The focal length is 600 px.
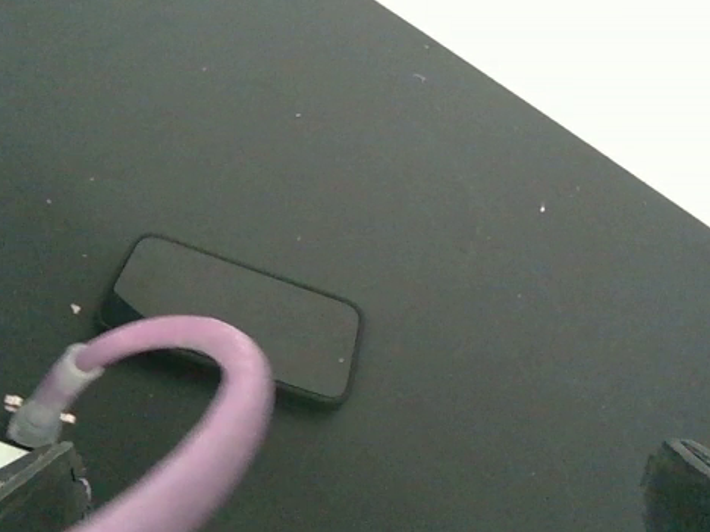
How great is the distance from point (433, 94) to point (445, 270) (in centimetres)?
21.3

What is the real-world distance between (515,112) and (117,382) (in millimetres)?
462

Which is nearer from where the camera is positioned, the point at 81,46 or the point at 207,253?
the point at 207,253

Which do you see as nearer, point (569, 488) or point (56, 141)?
point (569, 488)

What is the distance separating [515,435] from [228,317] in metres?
0.19

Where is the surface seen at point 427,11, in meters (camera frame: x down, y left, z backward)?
(-0.271, -0.077, -0.630)

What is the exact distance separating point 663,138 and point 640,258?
0.454 feet

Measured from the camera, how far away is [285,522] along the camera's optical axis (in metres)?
0.30

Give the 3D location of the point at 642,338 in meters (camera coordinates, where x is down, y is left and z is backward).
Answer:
(0.057, -0.227, -0.468)

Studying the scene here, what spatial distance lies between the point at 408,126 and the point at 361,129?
4.9 cm

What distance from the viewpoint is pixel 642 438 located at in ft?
1.34

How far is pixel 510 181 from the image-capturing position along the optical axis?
1.743 feet

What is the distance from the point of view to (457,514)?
33.2cm

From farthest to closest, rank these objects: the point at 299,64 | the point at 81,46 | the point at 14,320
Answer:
the point at 299,64
the point at 81,46
the point at 14,320

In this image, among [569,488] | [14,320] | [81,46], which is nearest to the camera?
[14,320]

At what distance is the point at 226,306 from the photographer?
0.36 m

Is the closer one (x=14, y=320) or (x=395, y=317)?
(x=14, y=320)

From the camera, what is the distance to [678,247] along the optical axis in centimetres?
55.8

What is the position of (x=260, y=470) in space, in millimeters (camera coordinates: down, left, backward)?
(108, 50, -311)

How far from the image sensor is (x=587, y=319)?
460 millimetres

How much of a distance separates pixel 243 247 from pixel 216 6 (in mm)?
274

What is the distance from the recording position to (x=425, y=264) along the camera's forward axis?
437mm

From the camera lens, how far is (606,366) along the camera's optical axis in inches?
17.20
